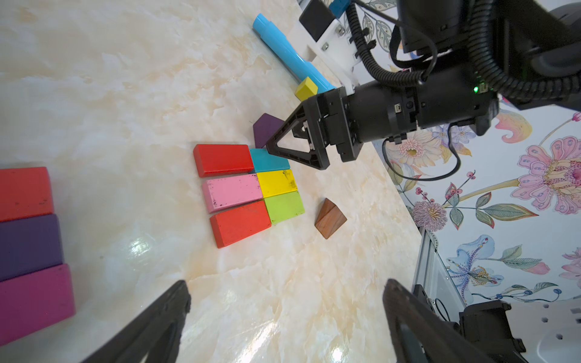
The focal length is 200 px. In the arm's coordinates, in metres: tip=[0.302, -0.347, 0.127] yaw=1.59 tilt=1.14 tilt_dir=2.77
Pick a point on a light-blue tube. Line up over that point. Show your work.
Light-blue tube: at (273, 37)
Going straight down, the gripper lands at: (199, 297)
Error right in the image ≈ 0.037 m
Error up in the image ≈ 0.382 m
Image right, in the arm's axes = (cos(yaw), sin(yaw)) = (cos(1.59), sin(1.59)) = (-0.019, 1.000)
Image up, in the arm's axes = (-sin(yaw), cos(yaw)) = (-1.000, -0.019)
Move = error right × image right + error up × image up = 0.037 × (-0.019, 1.000) + 0.382 × (-1.000, -0.019) = (-0.383, 0.030) m
New position = tip + move = (0.302, -0.347) + (-0.383, 0.030) = (-0.081, -0.317) m
Distance to move = √((-0.383)² + 0.030²) = 0.384 m
Lined up to begin with (within 0.02 m)? 0.384 ≥ 0.02, so no
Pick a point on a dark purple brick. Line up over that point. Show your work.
Dark purple brick: at (265, 122)
Going straight down, the gripper lands at: (199, 297)
Error right in the image ≈ 0.031 m
Error up in the image ≈ 0.181 m
Image right, in the arm's axes = (cos(yaw), sin(yaw)) = (cos(1.59), sin(1.59)) = (-0.019, 1.000)
Image up, in the arm's axes = (-sin(yaw), cos(yaw)) = (-1.000, -0.019)
Move = error right × image right + error up × image up = 0.031 × (-0.019, 1.000) + 0.181 × (-1.000, -0.019) = (-0.182, 0.028) m
New position = tip + move = (0.302, -0.347) + (-0.182, 0.028) = (0.120, -0.319) m
Distance to move = √((-0.182)² + 0.028²) = 0.184 m
Lined up to begin with (within 0.02 m)? 0.184 ≥ 0.02, so no
